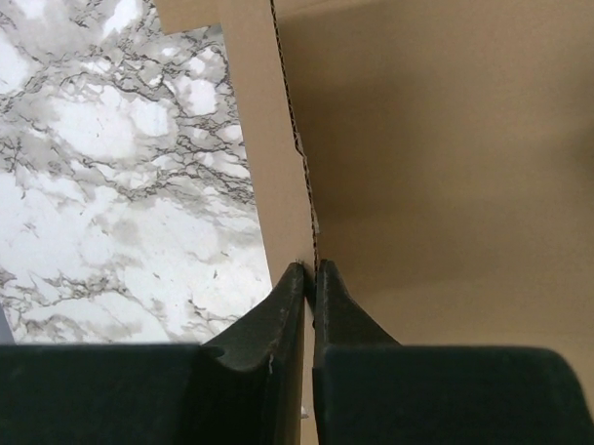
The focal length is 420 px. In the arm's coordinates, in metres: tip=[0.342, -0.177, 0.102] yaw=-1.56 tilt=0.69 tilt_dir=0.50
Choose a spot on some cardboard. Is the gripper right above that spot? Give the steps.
Cardboard: pixel (484, 86)
Spot straight below the gripper: (379, 208)
Gap right in the picture ≈ 0.049 m
Gap up in the picture ≈ 0.062 m
Picture right, in the arm's axes = (cos(yaw), sin(yaw)) = (cos(-1.56), sin(-1.56)) = (0.011, -1.000)
Picture up, in the arm's axes = (-sin(yaw), cos(yaw)) = (1.000, 0.011)
Move = gap right × picture right + gap up × picture up = 0.049 × (0.011, -1.000) + 0.062 × (1.000, 0.011) = (0.063, -0.048) m
Target = tip + move = (0.342, -0.177) + (0.063, -0.048) = (0.405, -0.225) m
Distance to move = √(0.063² + (-0.048)²) = 0.079 m
Lined up (within 0.02 m)? 0.079 ≥ 0.02, so no
